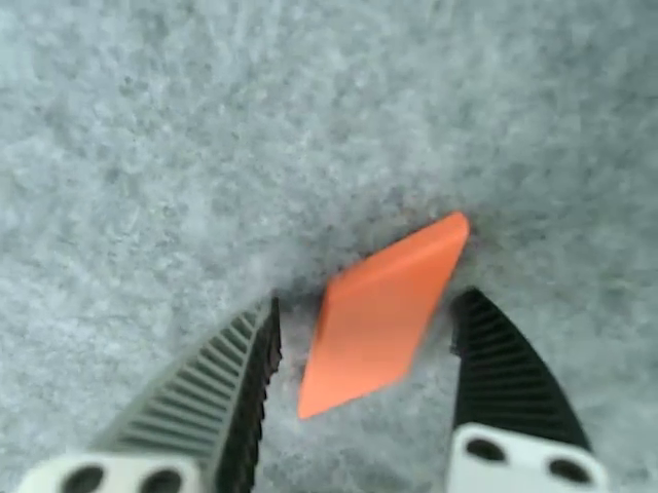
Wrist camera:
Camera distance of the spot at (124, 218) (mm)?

104 mm.

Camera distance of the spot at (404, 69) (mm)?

82 mm.

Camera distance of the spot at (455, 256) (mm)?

98 mm.

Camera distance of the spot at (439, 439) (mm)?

142 mm.

